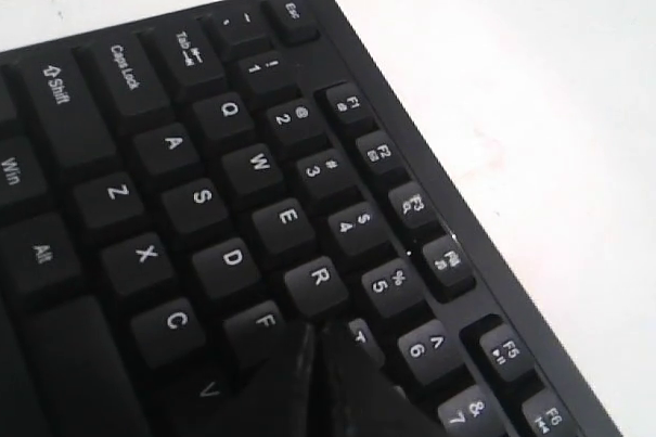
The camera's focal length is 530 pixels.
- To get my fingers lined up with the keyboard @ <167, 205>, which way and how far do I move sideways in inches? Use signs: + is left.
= 1.5
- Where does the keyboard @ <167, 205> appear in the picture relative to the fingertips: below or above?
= above
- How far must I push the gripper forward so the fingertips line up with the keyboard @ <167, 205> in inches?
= 1.4
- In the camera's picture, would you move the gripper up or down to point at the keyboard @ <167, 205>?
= up
